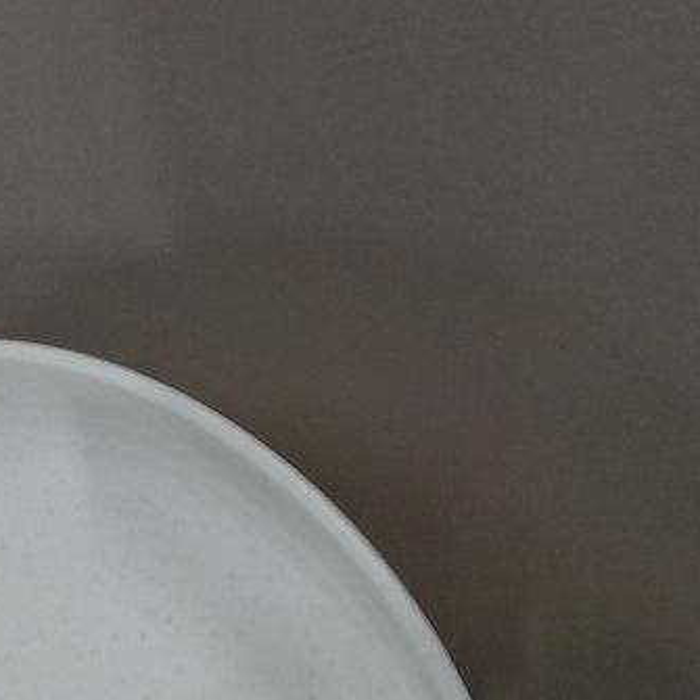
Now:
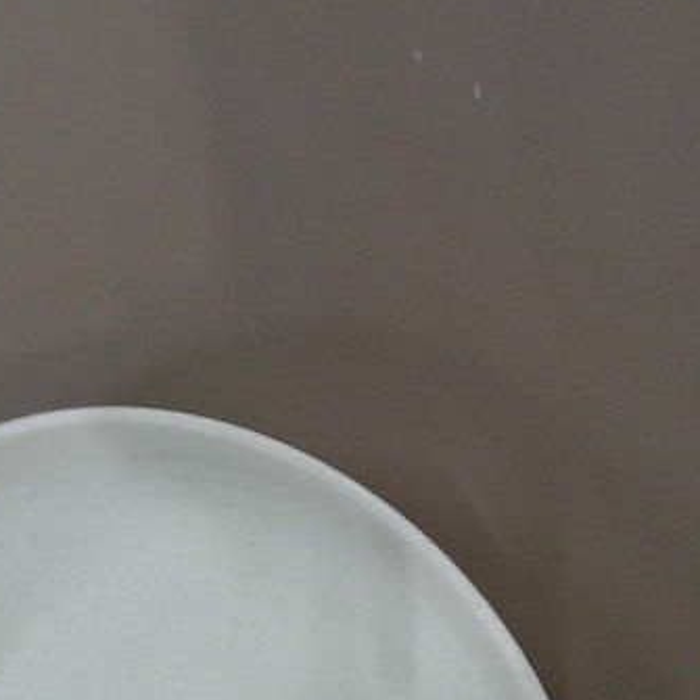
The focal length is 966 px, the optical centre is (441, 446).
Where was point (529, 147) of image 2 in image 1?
[481, 36]
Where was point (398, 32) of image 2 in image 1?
out of view
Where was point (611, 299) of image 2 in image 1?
[578, 214]
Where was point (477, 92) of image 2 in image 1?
out of view
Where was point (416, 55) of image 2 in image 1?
out of view
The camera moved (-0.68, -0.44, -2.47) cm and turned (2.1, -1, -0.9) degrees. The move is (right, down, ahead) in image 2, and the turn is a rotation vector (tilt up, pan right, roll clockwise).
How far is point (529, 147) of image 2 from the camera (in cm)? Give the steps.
Match in image 1: (481, 36)
Lens distortion: small
With the camera's turn undone = (481, 36) rotated by (-2.1, 1, 0.9) degrees = (503, 78)
Shift in y = 78 - 147 = -69 px
Pixels from centre = 78 - 446 = -368 px
Depth = (focal length * move down - pixels from centre * move ahead) / shift = (966 * (-0.44) - (-368) * (-2.47)) / (-69) = (-425.04 - 908.96) / (-69) = -1334 / (-69) = 19.3 cm
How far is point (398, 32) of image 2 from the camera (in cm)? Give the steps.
Match in image 1: out of view, so can't triangulate
Estimated depth ~ 19.4 cm
